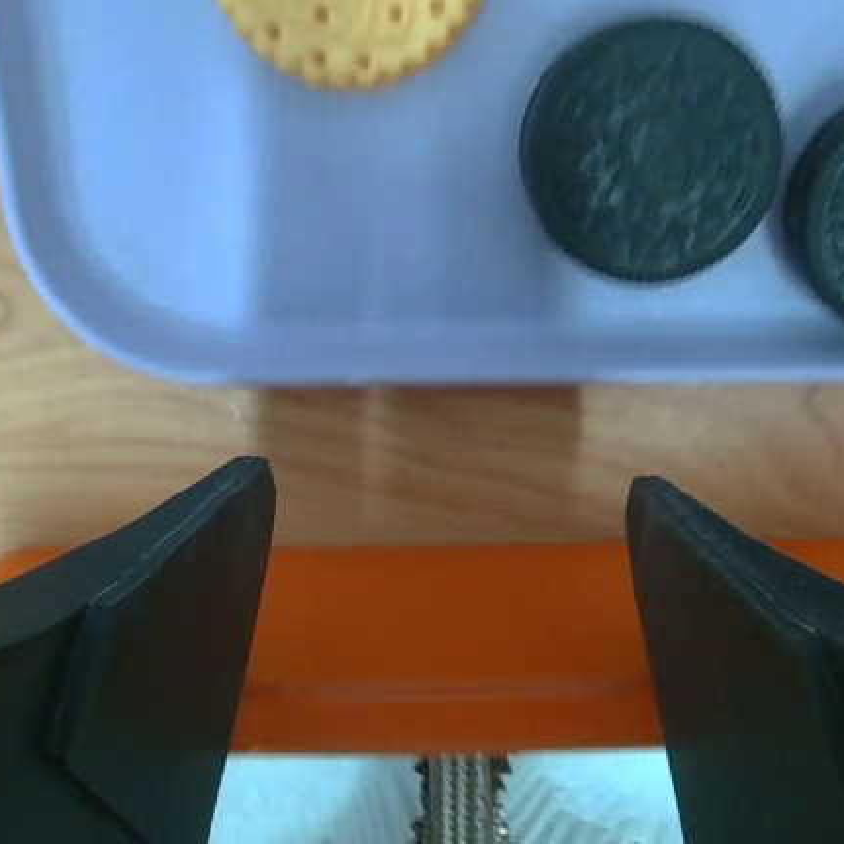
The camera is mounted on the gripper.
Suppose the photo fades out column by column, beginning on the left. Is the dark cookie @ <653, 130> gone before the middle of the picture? No
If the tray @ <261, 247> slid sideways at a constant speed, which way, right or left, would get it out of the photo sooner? Left
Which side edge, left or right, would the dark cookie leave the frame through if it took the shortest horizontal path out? Right
